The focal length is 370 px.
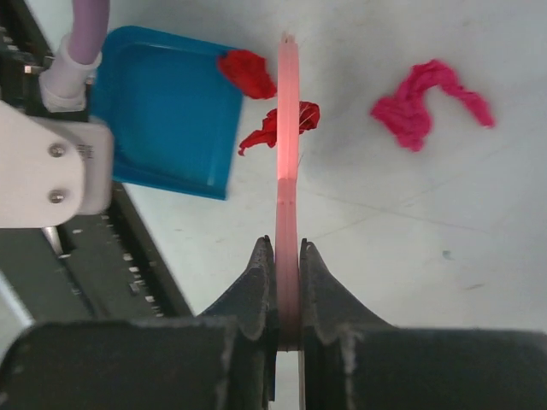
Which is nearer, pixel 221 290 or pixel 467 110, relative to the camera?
pixel 467 110

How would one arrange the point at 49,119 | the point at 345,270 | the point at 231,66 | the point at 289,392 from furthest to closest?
the point at 345,270
the point at 231,66
the point at 49,119
the point at 289,392

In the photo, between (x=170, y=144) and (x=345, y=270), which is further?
(x=345, y=270)

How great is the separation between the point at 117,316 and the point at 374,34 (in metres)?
0.350

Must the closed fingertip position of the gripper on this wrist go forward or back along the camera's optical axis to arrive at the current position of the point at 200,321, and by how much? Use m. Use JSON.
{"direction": "back", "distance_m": 0.113}

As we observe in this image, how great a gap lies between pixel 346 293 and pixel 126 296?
1.054 feet

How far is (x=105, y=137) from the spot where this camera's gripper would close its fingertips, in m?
0.091

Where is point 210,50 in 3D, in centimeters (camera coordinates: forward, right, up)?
(29.3, -4.9, 12.2)

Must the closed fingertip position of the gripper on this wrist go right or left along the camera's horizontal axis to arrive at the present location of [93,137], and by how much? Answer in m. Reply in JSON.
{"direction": "left", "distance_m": 0.082}

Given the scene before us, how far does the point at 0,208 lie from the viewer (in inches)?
5.85

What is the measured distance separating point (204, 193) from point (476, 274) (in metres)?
0.269

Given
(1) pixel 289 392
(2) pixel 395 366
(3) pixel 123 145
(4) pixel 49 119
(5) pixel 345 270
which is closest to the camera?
(2) pixel 395 366

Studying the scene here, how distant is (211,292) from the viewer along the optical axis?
362 millimetres

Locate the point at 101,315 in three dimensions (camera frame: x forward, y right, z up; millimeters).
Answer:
(369, -168, -108)

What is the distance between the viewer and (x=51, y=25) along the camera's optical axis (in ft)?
0.992

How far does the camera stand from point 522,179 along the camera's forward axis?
32.0 cm

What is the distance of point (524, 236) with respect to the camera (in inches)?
13.15

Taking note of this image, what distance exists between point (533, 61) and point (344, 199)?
0.195 meters

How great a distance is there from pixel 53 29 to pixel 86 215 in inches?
6.13

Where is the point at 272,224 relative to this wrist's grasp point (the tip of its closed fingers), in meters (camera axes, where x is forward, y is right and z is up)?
(0.191, -0.008, -0.001)

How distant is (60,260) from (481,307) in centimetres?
41.1

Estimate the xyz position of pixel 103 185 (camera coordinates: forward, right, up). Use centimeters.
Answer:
(16.7, -7.5, 0.9)

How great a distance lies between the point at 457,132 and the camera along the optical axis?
1.021ft

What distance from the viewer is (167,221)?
1.127 ft

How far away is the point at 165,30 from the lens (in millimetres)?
300

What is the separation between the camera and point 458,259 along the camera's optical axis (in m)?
0.343

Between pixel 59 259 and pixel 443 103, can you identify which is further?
pixel 59 259
